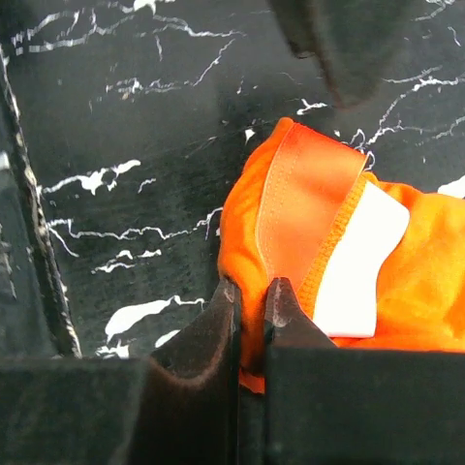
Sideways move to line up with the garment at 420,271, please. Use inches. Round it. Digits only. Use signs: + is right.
+2
